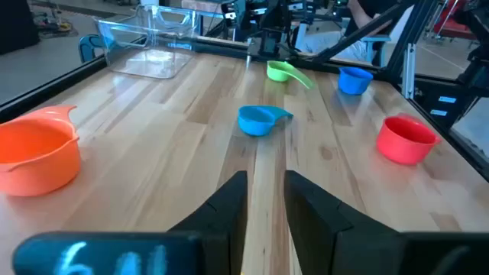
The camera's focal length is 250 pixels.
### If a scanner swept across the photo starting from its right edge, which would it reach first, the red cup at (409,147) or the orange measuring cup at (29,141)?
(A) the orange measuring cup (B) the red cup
B

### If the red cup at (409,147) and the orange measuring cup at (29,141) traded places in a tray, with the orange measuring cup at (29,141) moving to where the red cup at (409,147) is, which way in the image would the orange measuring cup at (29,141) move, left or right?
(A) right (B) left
A

